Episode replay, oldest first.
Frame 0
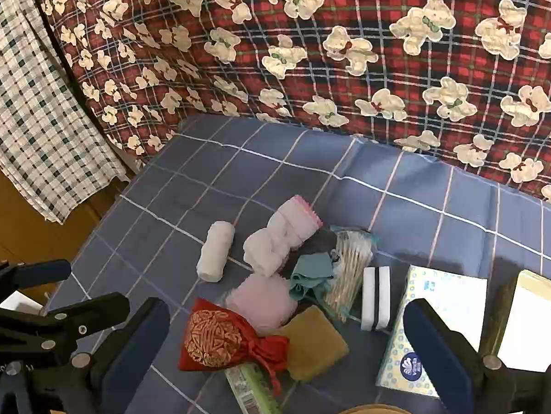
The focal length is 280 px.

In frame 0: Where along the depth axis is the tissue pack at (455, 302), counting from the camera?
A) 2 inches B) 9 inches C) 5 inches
B
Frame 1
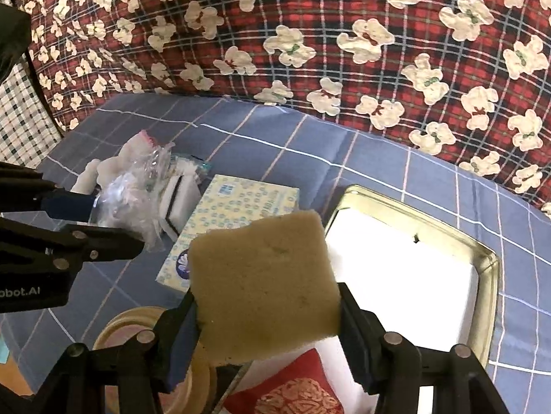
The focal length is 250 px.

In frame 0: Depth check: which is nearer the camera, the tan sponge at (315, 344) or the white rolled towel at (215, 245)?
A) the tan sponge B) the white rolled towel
A
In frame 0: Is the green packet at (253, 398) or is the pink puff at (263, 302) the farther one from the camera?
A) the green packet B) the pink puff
B
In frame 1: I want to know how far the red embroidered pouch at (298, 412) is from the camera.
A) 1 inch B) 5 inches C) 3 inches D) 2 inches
B
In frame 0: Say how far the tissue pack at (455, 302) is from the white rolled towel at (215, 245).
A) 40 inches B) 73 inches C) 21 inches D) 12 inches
D
